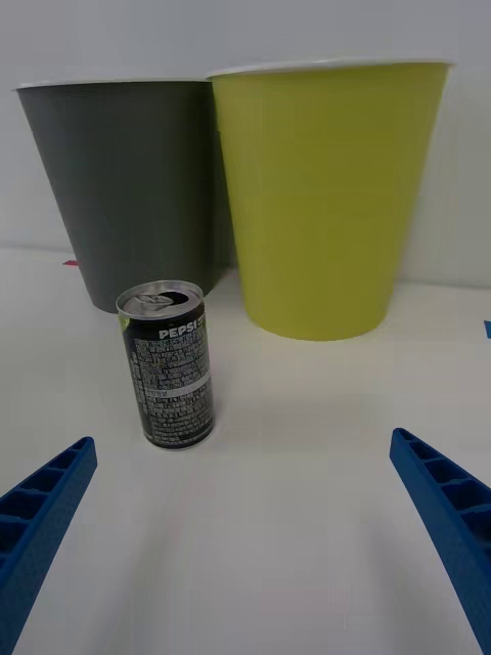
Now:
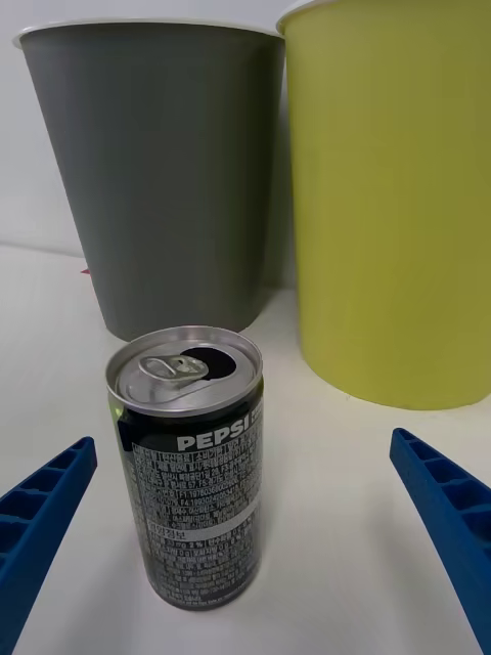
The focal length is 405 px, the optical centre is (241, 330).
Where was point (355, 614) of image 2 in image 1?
[270, 443]
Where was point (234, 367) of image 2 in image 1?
[187, 299]
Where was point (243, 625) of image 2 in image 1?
[205, 453]
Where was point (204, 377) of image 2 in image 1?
[171, 304]
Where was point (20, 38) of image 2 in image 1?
[21, 90]
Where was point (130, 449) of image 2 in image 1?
[133, 343]
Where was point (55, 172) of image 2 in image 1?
[33, 179]
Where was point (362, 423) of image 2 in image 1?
[285, 351]
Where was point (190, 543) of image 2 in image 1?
[170, 399]
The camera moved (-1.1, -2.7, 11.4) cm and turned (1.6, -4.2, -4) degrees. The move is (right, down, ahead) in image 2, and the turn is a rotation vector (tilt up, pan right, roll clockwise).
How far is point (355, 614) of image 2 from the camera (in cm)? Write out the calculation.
Same point in image 1: (270, 443)
Lens distortion: too large to triangulate
Depth by eye ≈ 16.0 cm
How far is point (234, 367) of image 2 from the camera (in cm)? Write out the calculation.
Same point in image 1: (187, 299)
Lens distortion: small
Corrected for the turn = (187, 299) rotated by (-1.6, 4.2, 4) degrees = (219, 308)
Disparity in y = 308 - 367 = -59 px
Pixels from centre = 308 - 330 = -22 px
Depth = (focal length * move down - pixels from centre * move ahead) / disparity = (405 * (-2.7) - (-22) * 11.4) / (-59) = (-1093.5 - (-250.8)) / (-59) = -842.7 / (-59) = 14.3 cm
